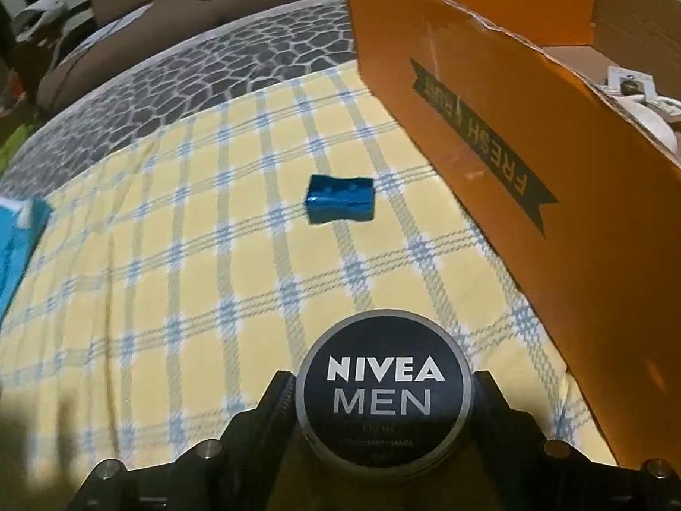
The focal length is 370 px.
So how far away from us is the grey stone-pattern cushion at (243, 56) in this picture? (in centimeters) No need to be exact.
About 30 cm
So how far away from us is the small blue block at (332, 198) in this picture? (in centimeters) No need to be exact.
About 17 cm
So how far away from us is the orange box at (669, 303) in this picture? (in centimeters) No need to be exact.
About 6 cm
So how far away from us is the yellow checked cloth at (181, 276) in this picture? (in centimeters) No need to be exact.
About 16 cm
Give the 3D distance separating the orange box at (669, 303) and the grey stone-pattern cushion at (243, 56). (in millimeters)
About 391 mm
